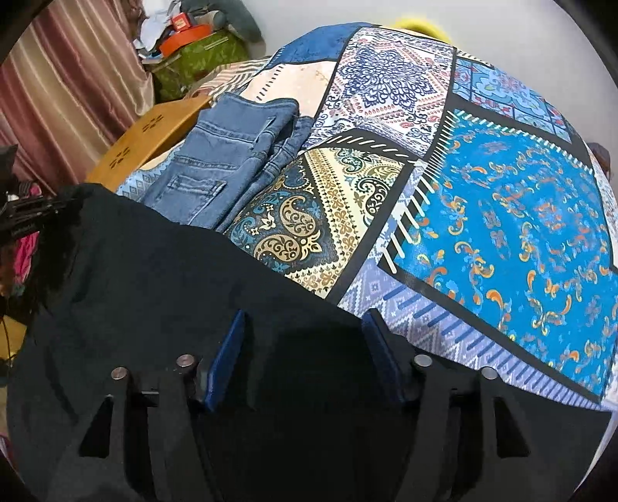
Question: camera to the patterned bedspread at (502, 216) distance pls
Give it in cm. Tell me briefly.
Answer: From the lens, the patterned bedspread at (502, 216) is about 12.7 cm away.

